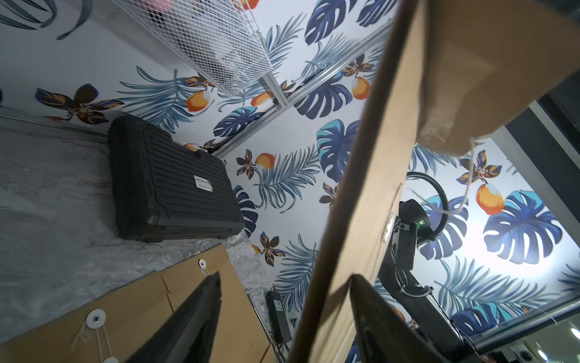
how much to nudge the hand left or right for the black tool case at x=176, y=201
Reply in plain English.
0.249 meters to the left, approximately.
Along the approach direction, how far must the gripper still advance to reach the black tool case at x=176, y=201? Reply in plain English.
Roughly 0.323 meters.
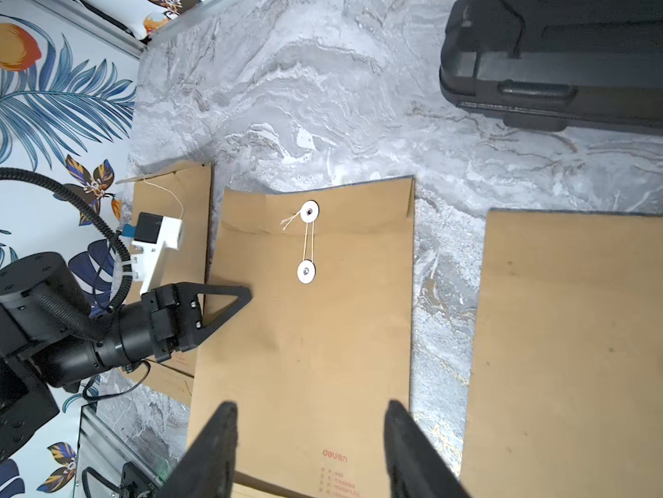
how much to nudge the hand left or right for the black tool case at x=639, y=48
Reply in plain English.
0.174 meters to the right, approximately.
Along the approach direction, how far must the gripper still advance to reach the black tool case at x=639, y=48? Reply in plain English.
Roughly 0.132 meters.
